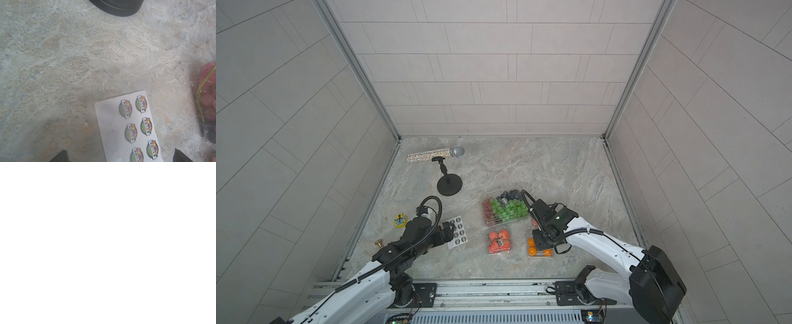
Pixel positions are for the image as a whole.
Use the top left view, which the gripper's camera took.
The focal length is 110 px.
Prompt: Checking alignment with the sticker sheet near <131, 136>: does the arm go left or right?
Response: right

